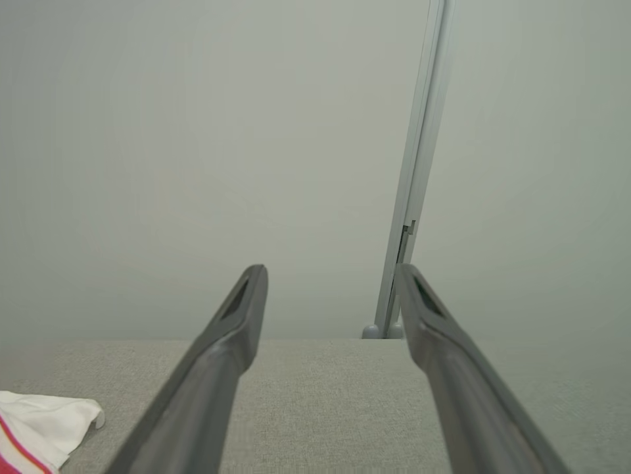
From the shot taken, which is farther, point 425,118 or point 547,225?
point 547,225

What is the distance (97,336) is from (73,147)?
35.6cm

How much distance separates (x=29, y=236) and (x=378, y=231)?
647 mm

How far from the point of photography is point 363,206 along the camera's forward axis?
67.6 cm

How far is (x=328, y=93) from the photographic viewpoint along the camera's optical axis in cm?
60.4

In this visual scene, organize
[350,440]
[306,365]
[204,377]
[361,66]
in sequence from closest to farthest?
[204,377] < [350,440] < [306,365] < [361,66]

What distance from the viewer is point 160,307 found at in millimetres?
654

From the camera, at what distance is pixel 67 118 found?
0.541 metres

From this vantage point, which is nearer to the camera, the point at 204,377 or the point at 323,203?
the point at 204,377

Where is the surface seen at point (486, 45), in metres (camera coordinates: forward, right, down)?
(0.625, 0.350, -0.394)

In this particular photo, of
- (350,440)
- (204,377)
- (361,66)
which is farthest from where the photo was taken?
(361,66)

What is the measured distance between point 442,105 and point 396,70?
12.3 cm

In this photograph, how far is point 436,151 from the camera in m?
0.676

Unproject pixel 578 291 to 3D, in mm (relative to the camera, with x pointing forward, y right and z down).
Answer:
(817, 712, 150)

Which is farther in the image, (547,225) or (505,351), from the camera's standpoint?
(547,225)

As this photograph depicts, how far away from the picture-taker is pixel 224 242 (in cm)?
64.4

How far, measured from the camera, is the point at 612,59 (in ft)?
2.150

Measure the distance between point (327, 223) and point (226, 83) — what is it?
31.8cm

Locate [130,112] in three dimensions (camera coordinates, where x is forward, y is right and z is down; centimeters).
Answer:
(55.5, -31.2, -20.9)

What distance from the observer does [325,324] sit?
0.729 metres

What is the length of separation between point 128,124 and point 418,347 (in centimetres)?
63.0

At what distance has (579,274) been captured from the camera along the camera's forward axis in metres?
0.802

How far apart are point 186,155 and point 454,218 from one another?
574mm
